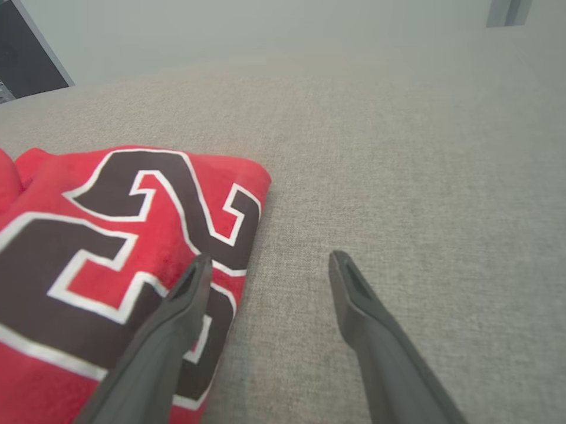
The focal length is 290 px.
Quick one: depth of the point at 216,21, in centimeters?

60.8 centimeters

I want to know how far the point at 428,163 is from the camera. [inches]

6.1 inches

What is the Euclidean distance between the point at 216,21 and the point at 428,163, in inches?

24.3 inches

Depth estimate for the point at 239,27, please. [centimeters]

60.8 centimeters

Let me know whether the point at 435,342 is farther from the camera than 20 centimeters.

no

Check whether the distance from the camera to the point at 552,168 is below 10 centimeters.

no

